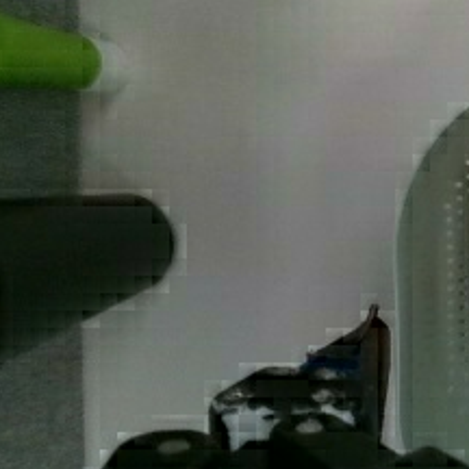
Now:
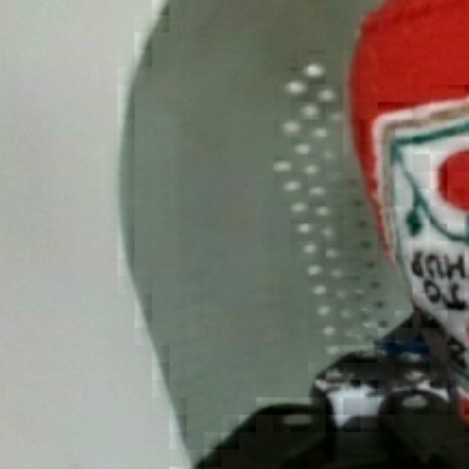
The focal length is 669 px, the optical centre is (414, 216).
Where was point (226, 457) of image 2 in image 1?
on the gripper
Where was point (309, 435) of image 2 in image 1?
on the gripper
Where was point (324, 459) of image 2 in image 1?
on the gripper
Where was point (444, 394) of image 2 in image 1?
on the gripper
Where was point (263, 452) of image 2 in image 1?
on the gripper
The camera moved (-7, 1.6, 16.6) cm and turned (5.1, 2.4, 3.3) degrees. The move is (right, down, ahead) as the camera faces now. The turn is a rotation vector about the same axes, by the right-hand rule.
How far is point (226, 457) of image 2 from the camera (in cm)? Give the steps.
In image 1: it moves with the camera, so can't triangulate
Depth by eye ≈ 9.4 cm
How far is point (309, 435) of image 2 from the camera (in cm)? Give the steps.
In image 1: it moves with the camera, so can't triangulate
Depth by eye ≈ 10.0 cm
